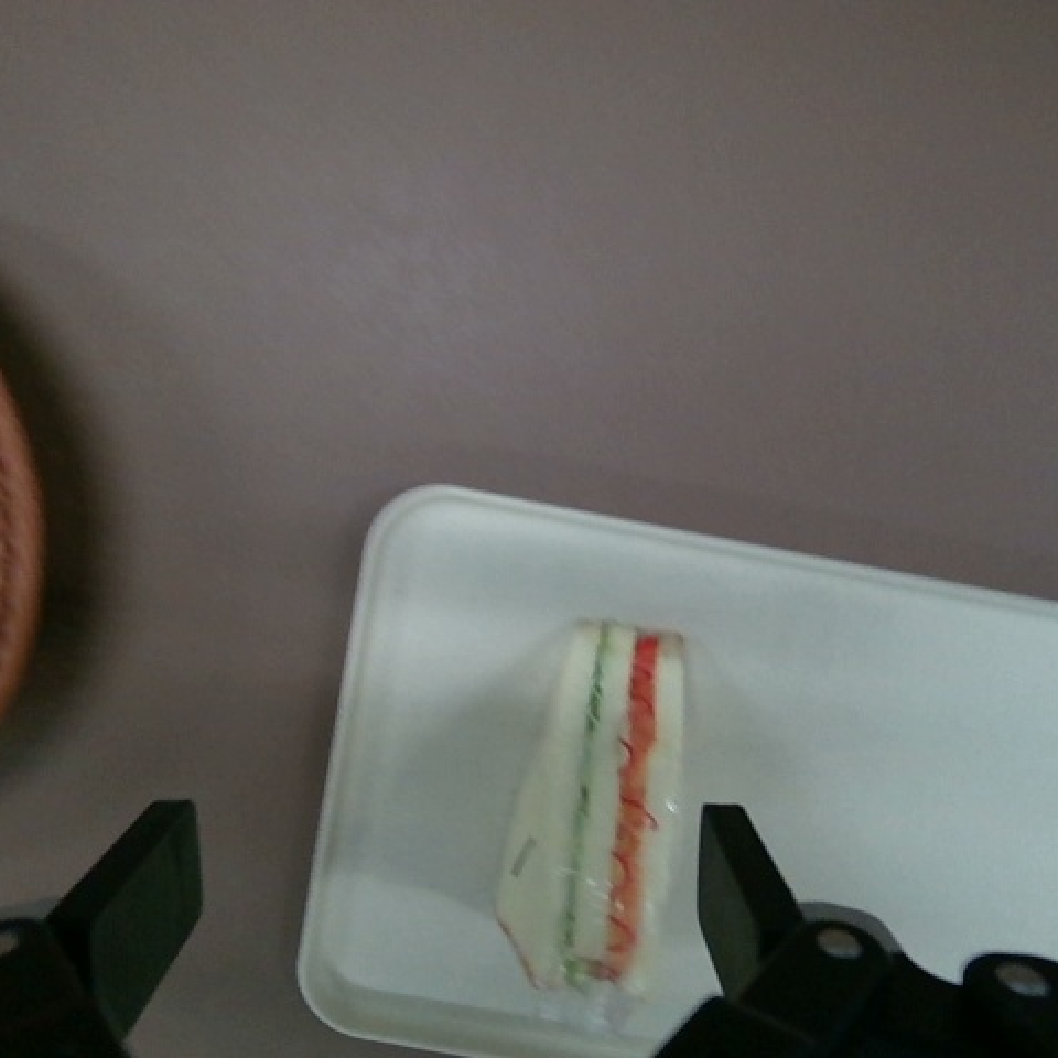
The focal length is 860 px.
Q1. I'd like the real length of the sandwich at x=607, y=812, please. Answer in cm.
A1. 14.6 centimeters.

Q2. gripper aperture needed for the sandwich at x=607, y=812? Answer in cm.
A2. 6.8 centimeters.

Q3. Please identify which of the tray at x=953, y=726 and the sandwich at x=607, y=812 is nearest the camera.
A3. The sandwich.

